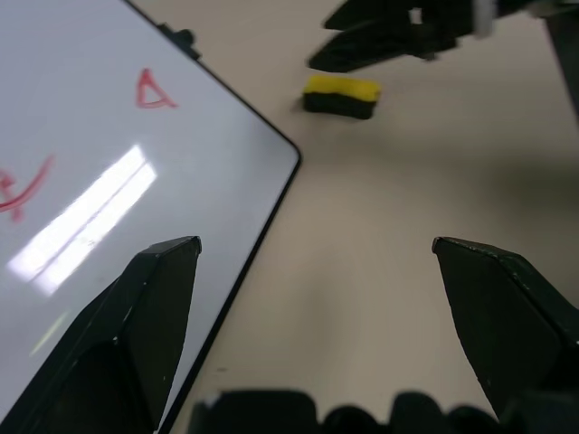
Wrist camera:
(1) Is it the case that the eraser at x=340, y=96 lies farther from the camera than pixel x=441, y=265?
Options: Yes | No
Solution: Yes
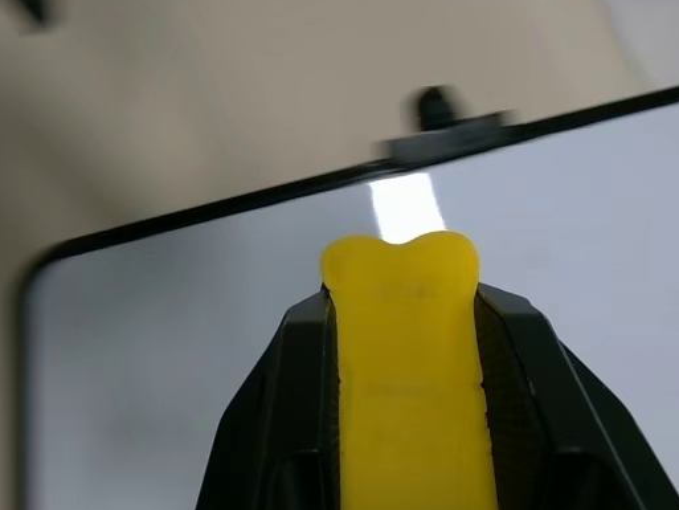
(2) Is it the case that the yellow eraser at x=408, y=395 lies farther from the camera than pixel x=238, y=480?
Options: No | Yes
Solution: Yes
